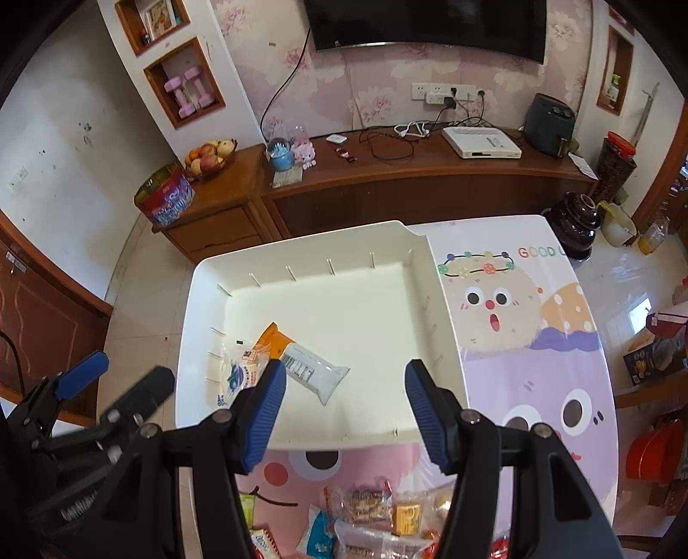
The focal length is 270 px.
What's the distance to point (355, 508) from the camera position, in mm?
213 mm
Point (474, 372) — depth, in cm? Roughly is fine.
29 cm
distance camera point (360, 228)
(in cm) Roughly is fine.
31 cm
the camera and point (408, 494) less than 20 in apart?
yes
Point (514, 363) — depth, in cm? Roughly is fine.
28 cm
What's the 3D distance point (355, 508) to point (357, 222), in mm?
1122 mm
